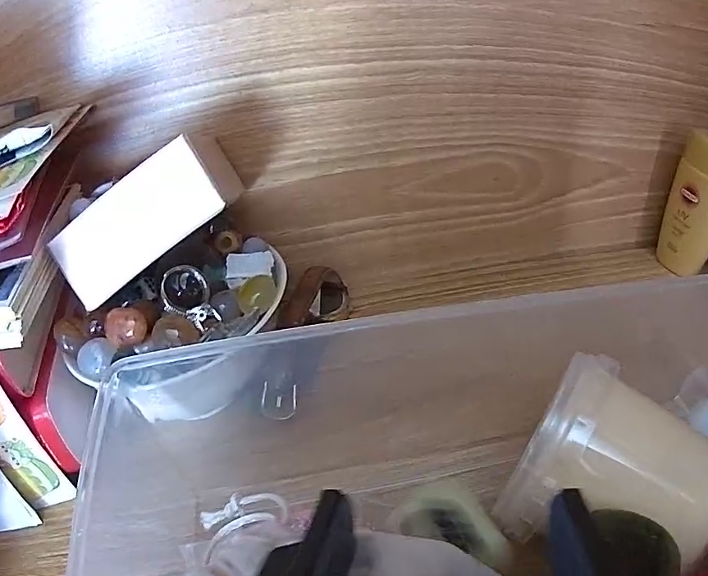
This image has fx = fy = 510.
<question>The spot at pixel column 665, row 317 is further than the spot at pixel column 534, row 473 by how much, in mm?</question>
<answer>50 millimeters</answer>
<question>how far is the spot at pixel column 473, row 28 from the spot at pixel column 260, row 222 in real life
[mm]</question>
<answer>151 millimeters</answer>
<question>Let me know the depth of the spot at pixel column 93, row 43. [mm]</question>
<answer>199 millimeters</answer>
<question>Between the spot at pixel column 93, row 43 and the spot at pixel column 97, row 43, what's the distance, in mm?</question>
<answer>2 millimeters</answer>
